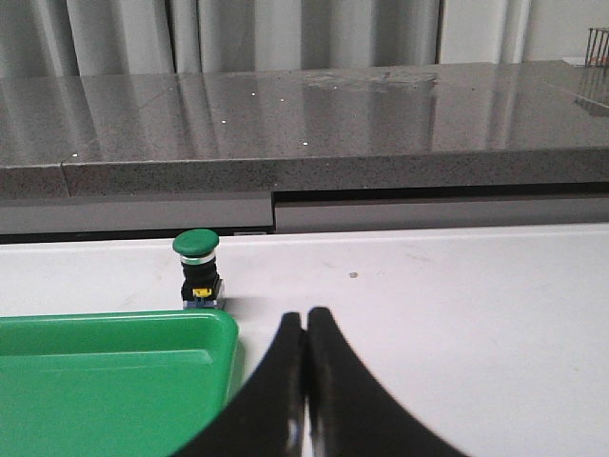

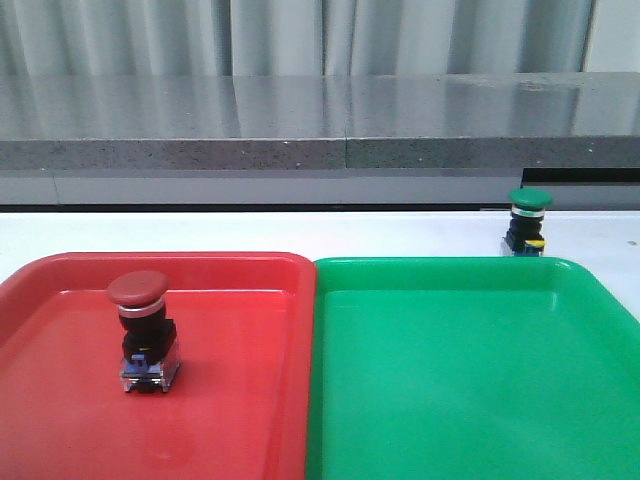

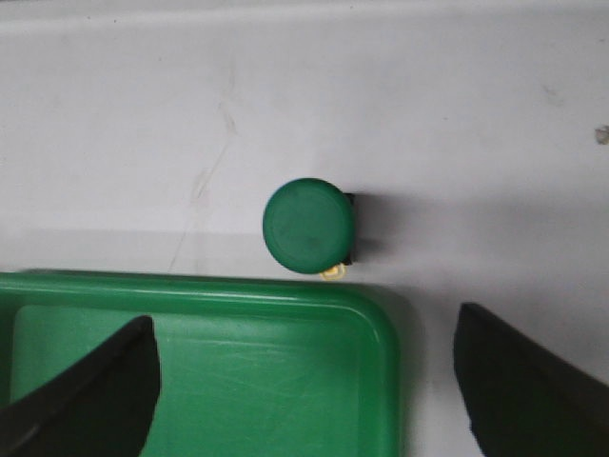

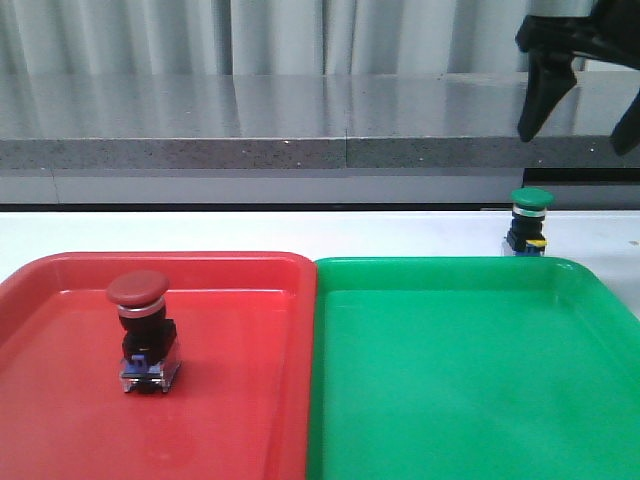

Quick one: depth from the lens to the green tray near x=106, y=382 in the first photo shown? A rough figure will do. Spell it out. Thirty-six centimetres.
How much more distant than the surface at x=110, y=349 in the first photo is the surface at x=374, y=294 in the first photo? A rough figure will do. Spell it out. Six centimetres.
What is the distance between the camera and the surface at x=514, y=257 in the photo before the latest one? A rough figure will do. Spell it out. Twenty-five centimetres.
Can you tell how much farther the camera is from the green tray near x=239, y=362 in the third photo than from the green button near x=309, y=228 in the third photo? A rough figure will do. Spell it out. Eight centimetres.
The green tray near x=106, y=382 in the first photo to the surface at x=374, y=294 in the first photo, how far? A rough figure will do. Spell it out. Twenty-four centimetres.
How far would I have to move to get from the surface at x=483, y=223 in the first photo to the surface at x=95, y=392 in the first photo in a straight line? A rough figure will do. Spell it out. Forty-four centimetres.
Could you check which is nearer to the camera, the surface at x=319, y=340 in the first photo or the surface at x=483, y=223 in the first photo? The surface at x=319, y=340 in the first photo.
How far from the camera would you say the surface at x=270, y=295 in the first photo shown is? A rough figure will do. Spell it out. Forty-five centimetres.
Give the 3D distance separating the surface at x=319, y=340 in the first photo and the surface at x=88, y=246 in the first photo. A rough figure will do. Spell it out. Fifty-two centimetres.
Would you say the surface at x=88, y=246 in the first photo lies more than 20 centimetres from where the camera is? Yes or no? Yes.
